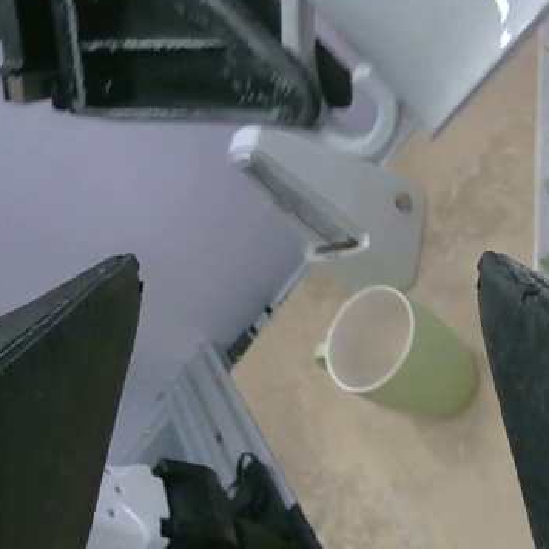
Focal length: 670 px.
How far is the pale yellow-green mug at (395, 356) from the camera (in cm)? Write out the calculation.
Physical size ≈ 11.9 cm
Edge pixels: (335, 317), (467, 403)
Apparent size = √((467 - 335)² + (403 - 317)²) = 158 px
Depth = focal length · physical size / apparent size = 670 · 11.9 / 158 = 50.5 cm
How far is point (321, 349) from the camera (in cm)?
65.2
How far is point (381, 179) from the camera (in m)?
0.63
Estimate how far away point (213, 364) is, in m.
0.77
